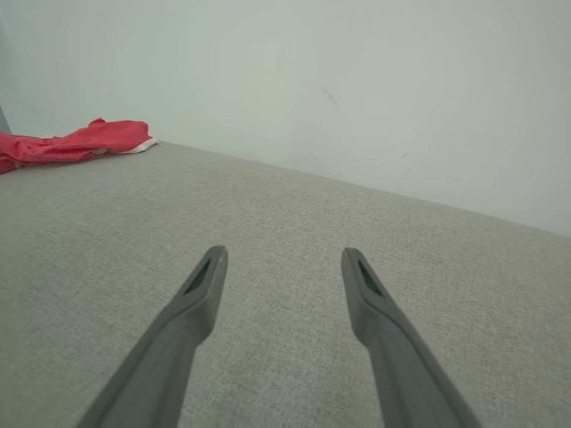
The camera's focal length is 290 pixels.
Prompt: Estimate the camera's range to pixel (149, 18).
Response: 25.6 inches

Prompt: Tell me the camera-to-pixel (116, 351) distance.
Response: 6.7 inches

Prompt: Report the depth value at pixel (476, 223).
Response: 12.6 inches

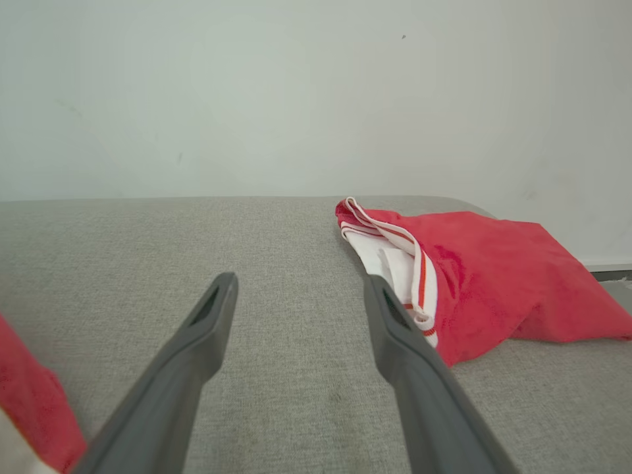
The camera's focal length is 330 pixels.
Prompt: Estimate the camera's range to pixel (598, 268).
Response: 34.3 inches

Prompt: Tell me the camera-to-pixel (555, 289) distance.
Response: 9.4 inches

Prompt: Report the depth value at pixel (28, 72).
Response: 18.6 inches

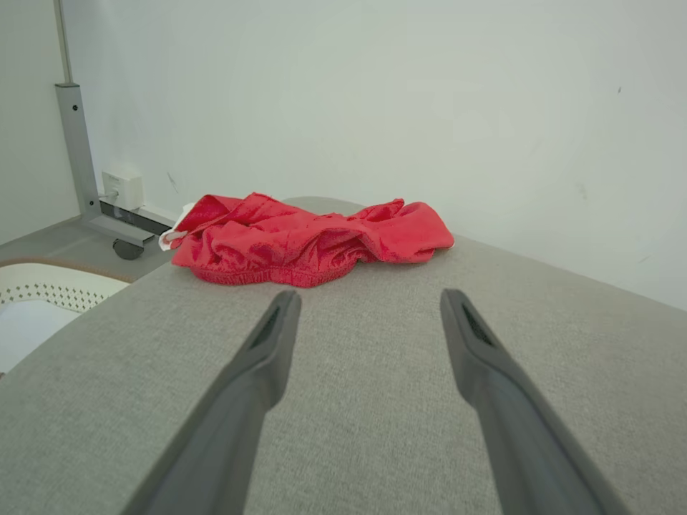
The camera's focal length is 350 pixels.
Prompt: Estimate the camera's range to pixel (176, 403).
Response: 8.7 inches

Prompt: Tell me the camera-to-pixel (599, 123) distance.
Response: 21.7 inches

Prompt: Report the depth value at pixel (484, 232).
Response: 27.4 inches

